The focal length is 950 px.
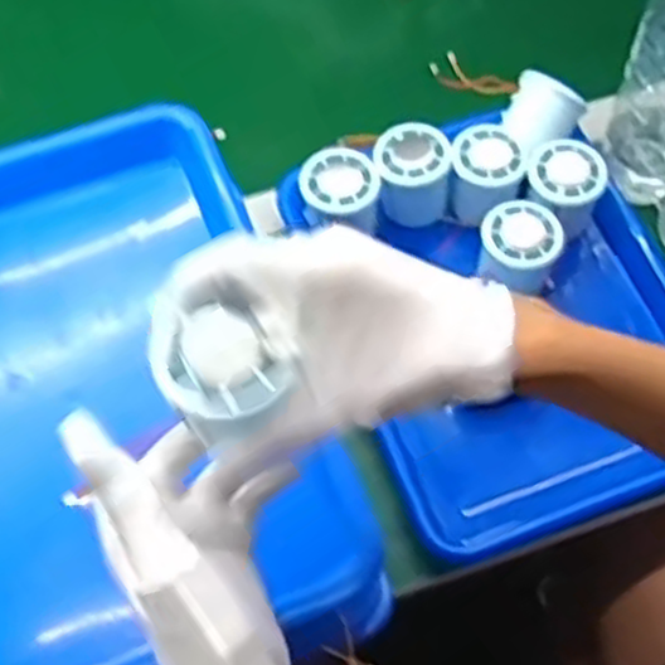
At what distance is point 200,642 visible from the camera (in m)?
0.347

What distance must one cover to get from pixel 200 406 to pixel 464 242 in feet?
1.321

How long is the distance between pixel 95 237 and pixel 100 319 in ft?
0.272

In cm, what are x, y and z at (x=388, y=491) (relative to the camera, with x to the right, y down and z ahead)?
(3.7, 10.6, 62.7)

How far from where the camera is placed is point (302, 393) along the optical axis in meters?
0.372

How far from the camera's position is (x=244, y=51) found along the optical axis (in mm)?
1247

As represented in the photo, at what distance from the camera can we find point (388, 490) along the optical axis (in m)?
0.626

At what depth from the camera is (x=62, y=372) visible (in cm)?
56.1

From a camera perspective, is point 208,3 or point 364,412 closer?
point 364,412

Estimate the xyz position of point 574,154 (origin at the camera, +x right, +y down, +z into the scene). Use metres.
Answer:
(0.179, -0.131, 0.705)

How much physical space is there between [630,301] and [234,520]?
40.9 cm

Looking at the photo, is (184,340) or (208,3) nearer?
(184,340)

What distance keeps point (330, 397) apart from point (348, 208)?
13.77 inches

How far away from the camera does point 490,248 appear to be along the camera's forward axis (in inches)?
26.46

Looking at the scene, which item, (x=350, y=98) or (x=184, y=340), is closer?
(x=184, y=340)

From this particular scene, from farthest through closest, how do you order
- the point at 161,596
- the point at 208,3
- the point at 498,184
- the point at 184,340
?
the point at 208,3 → the point at 498,184 → the point at 184,340 → the point at 161,596

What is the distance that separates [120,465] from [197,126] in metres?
0.299

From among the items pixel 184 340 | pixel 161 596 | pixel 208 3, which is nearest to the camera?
pixel 161 596

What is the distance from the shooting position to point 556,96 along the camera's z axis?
71.4 centimetres

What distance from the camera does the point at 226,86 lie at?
1.271 metres

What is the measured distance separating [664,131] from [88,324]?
0.456 meters

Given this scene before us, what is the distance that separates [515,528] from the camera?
2.008ft

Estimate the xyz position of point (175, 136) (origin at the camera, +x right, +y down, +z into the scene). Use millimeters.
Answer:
(-98, -122, 620)
